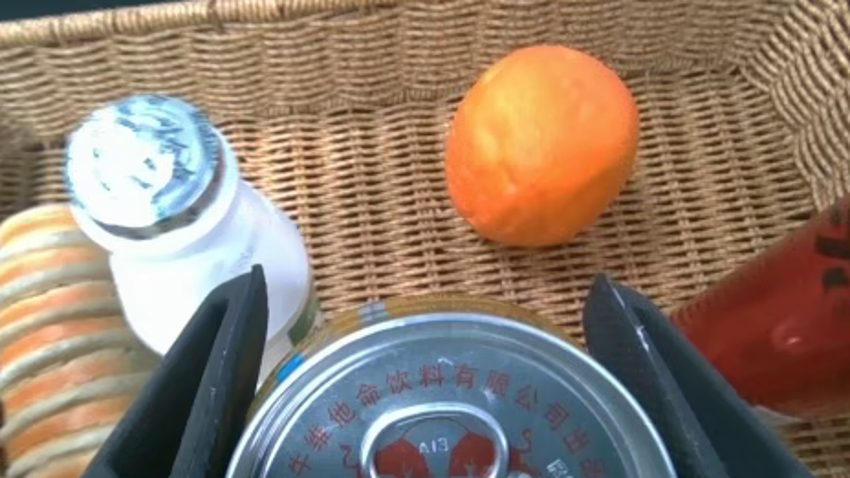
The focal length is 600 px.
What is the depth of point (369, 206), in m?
0.28
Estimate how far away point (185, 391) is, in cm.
10.3
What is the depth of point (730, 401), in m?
0.10
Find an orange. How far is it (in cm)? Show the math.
Location: (543, 145)
Opposite edges: (475, 81), (603, 209)
Size in pixels = √((603 - 475)² + (209 - 81)²) = 181 px
Real size ≈ 6.8 cm
Depth = focal length × real size / size in pixels = 600 × 6.8 / 181 = 22.5 cm
